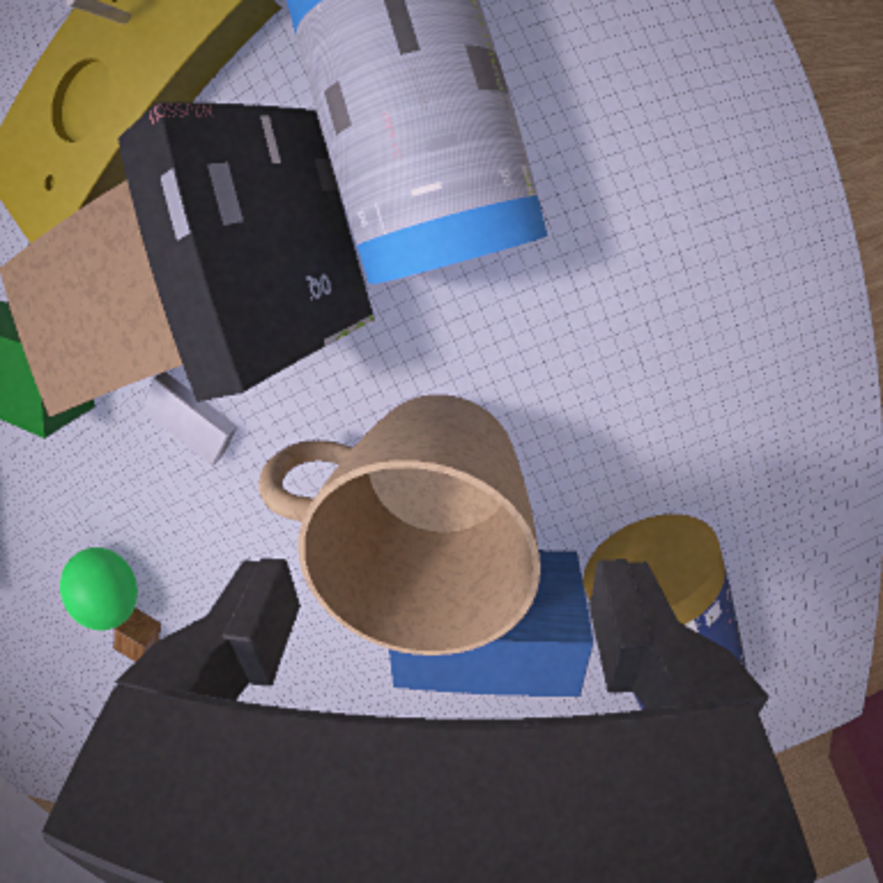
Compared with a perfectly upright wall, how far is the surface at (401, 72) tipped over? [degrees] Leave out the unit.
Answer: 86
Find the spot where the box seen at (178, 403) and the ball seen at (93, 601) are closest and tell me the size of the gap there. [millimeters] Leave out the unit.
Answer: 112
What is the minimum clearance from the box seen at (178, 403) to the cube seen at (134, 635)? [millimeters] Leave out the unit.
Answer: 169
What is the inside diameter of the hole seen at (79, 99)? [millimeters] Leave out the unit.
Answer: 43
